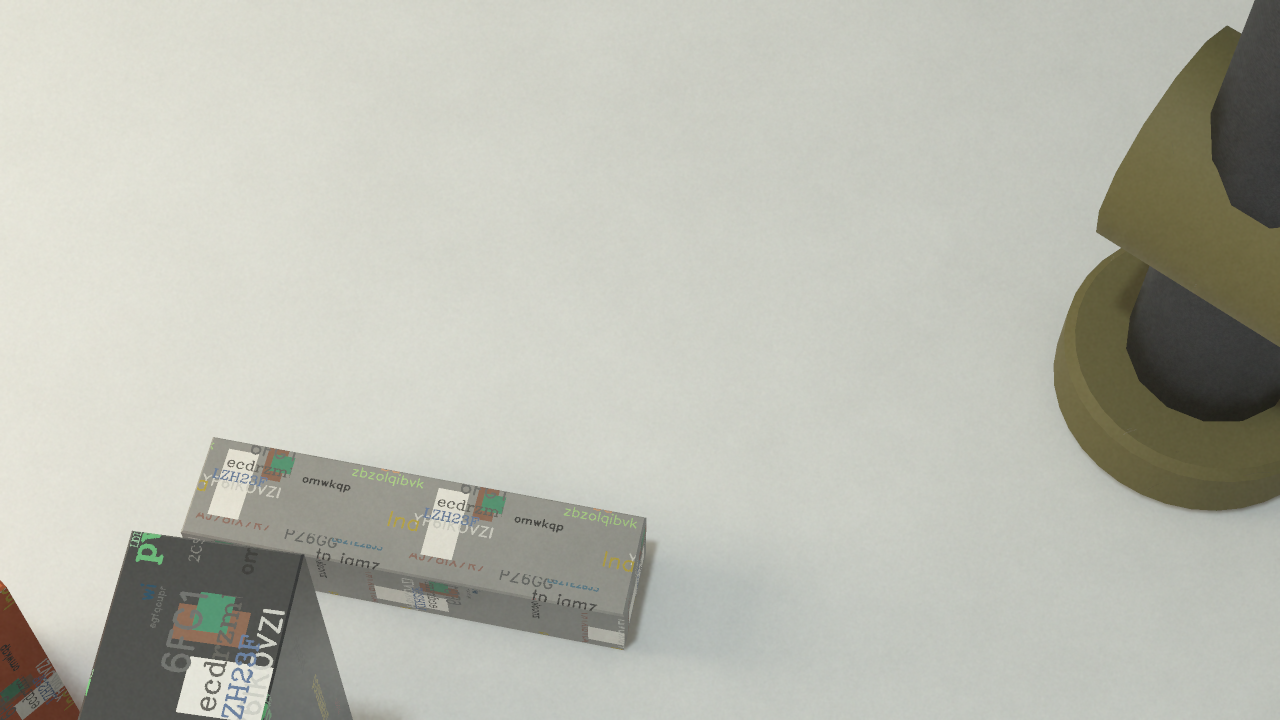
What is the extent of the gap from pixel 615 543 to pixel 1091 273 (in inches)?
9.67

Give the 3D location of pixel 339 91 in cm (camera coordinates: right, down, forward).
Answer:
(-14.3, -12.7, 105.3)

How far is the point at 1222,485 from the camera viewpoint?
92.2 cm

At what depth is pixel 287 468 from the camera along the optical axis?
913 mm

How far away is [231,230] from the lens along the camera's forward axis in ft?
3.33

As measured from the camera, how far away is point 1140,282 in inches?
37.87

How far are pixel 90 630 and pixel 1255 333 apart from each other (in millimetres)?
485

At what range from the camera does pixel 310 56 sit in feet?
3.49

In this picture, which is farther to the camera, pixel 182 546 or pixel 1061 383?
pixel 1061 383

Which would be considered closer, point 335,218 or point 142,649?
point 142,649

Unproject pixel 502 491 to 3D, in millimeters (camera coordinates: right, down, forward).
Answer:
(-56, 54, 909)

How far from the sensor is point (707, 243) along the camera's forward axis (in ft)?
3.32

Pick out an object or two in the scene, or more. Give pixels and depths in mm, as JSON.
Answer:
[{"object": "box", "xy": [428, 541], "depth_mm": 897}]

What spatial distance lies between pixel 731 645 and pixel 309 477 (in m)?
0.19

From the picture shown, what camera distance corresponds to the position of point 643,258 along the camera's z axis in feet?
3.31

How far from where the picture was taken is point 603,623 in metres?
0.89

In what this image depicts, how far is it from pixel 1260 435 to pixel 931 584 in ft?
0.49

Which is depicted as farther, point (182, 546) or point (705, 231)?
point (705, 231)
